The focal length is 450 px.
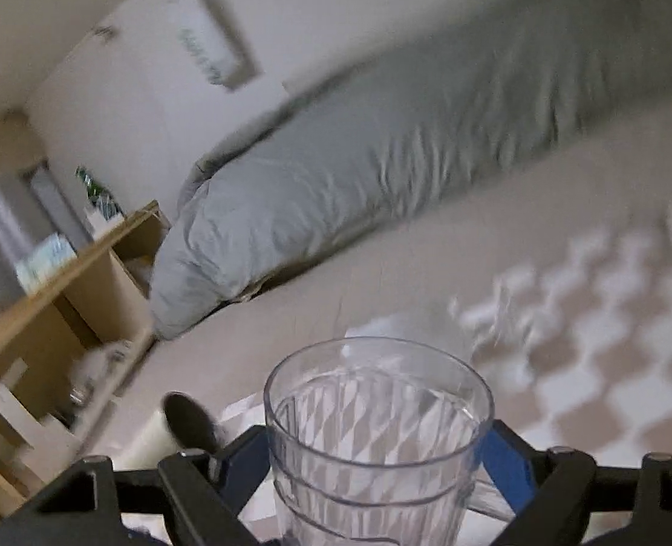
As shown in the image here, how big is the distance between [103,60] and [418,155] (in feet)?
3.70

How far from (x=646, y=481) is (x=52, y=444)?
36.58 inches

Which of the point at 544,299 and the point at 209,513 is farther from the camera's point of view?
the point at 544,299

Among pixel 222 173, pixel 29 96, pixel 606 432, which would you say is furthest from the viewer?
pixel 29 96

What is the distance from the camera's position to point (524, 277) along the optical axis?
0.39 metres

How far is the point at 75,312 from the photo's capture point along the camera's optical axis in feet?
4.05

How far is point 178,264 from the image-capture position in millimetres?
1079

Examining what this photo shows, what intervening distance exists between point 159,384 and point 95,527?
0.92 meters

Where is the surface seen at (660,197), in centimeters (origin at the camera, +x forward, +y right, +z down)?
(50.5, 44.7, -11.9)

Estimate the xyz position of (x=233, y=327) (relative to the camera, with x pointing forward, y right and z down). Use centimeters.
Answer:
(96.1, -22.5, 11.5)

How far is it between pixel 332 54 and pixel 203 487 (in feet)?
4.46

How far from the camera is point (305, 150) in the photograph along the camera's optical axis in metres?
1.07

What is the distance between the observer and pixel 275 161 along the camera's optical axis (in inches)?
43.34

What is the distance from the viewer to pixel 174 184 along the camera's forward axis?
1.43 m

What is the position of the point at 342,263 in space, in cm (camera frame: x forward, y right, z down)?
(94.4, 1.4, -2.0)

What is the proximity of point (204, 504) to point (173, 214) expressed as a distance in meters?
1.52

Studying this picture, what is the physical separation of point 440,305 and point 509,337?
0.07m

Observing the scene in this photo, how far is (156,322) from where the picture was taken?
43.27 inches

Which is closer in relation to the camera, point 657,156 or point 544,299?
point 544,299

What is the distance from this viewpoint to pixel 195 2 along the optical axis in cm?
109.8

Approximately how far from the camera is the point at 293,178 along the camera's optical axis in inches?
40.84

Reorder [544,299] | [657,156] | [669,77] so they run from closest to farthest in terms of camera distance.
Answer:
[544,299]
[657,156]
[669,77]

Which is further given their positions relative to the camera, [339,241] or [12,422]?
[339,241]
